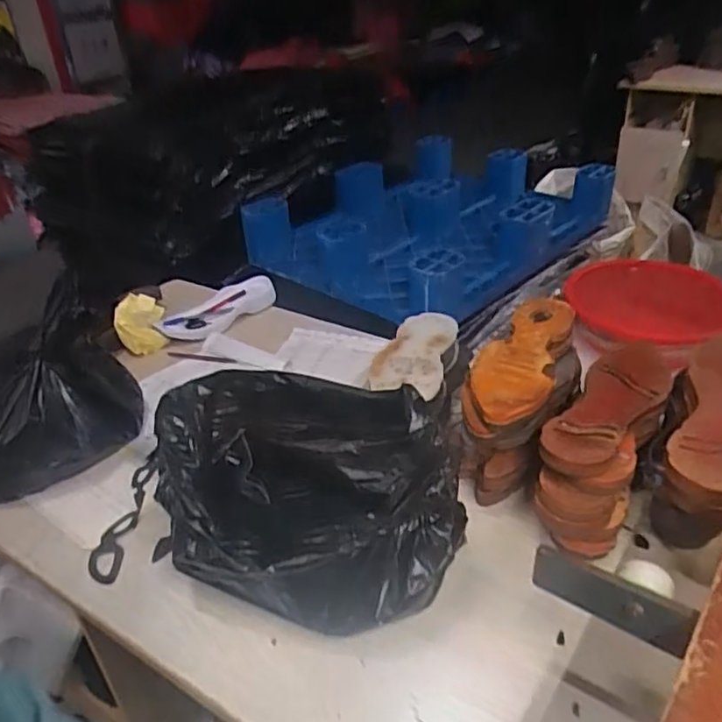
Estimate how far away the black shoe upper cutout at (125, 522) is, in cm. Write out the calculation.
Endpoints: (154, 450), (103, 585)
Actual span ~ 19.5 cm
Span in pixels = sqrt((154 - 103)**2 + (585 - 450)**2) = 144 px
Focal length ~ 640 px
Distance from the camera = focal length * actual span / span in pixels = 640 * 19.5 / 144 = 86.7 cm
